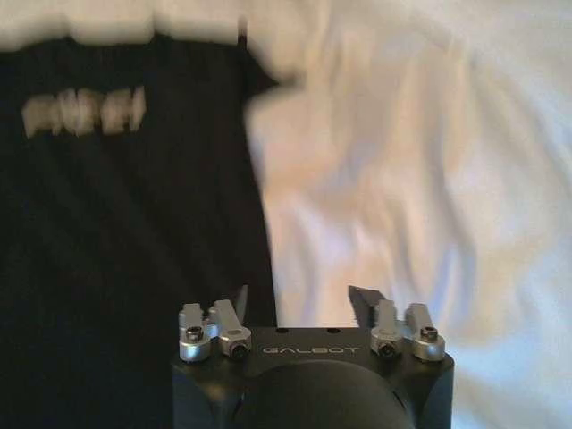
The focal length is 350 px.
1. Quick one: depth of the point at x=99, y=297?
318 mm
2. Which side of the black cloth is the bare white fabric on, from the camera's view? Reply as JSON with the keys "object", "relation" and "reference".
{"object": "white fabric", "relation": "to the right of", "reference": "black cloth"}
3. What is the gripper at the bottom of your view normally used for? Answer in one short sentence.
It is normally used for grasping and holding objects.
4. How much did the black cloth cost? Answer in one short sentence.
I can't tell from the photo how much the black cloth cost.
5. How far from the camera would you say the spot near x=126, y=224 is?
360 mm
